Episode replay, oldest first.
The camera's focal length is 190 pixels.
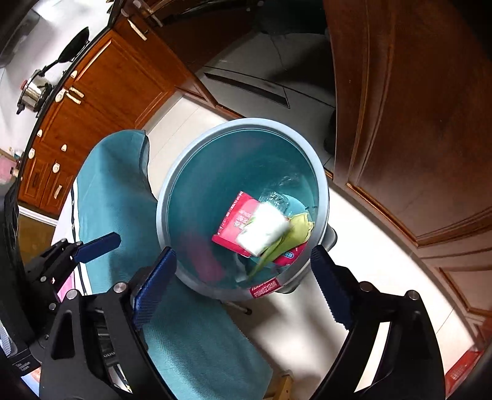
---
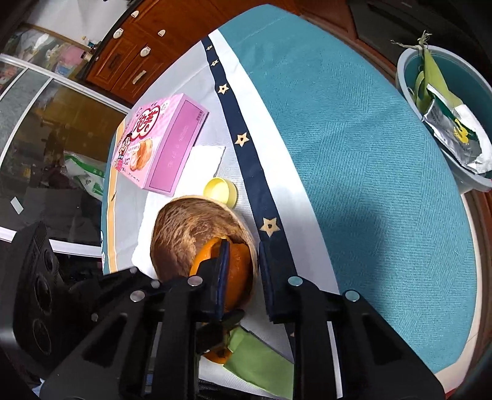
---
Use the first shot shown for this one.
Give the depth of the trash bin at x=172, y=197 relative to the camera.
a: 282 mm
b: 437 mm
a
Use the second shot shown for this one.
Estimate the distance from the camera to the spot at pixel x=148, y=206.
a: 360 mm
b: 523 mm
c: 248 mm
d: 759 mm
c
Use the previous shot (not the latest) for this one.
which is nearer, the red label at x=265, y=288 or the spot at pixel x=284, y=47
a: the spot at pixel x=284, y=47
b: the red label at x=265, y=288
b
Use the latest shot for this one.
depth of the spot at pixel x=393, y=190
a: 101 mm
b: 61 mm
a
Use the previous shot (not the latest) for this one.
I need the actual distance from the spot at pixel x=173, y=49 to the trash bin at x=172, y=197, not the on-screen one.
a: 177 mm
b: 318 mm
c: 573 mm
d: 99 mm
c
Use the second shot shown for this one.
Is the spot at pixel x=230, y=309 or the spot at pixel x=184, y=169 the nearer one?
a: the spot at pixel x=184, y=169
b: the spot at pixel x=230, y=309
b
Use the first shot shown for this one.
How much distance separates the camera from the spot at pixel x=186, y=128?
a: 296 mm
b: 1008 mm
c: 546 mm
b
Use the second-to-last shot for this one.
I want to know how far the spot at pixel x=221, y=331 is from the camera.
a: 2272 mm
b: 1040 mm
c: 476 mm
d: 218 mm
d
